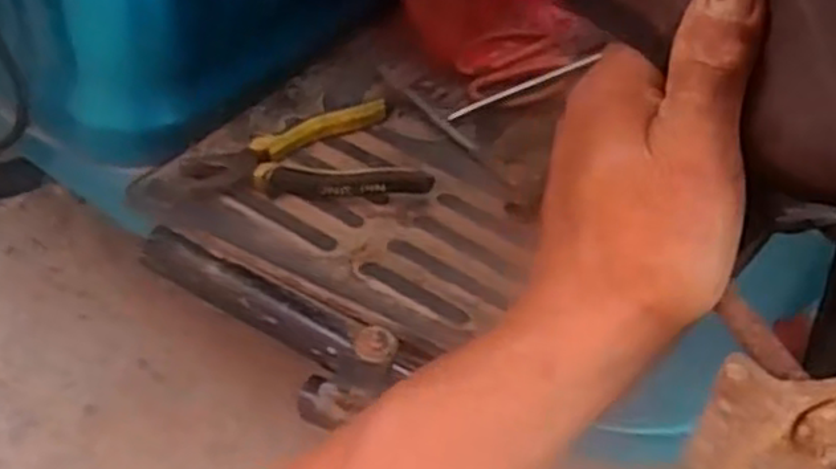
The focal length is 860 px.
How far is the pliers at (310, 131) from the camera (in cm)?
65.3
